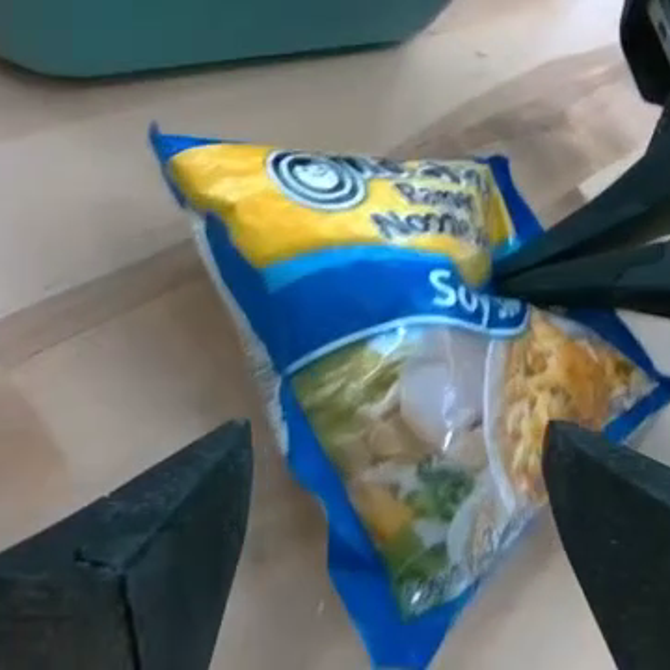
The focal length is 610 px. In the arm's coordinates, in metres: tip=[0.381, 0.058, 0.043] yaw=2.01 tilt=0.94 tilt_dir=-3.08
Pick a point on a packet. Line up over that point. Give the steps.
Packet: at (395, 354)
Going straight down, the gripper lands at: (347, 476)
Error right in the picture: about 0.006 m
Error up in the picture: about 0.025 m
Picture right, in the arm's axes = (cos(yaw), sin(yaw)) = (cos(2.01), sin(2.01)) = (-0.425, 0.905)
Picture up, in the arm's axes = (-sin(yaw), cos(yaw)) = (-0.905, -0.425)
Move = error right * picture right + error up * picture up = 0.006 * (-0.425, 0.905) + 0.025 * (-0.905, -0.425) = (-0.025, -0.005) m
Goal = tip + move = (0.381, 0.058) + (-0.025, -0.005) = (0.356, 0.053) m
Distance to move = sqrt((-0.025)^2 + (-0.005)^2) = 0.025 m
Lined up already (within 0.02 m)? 0.025 >= 0.02, so no
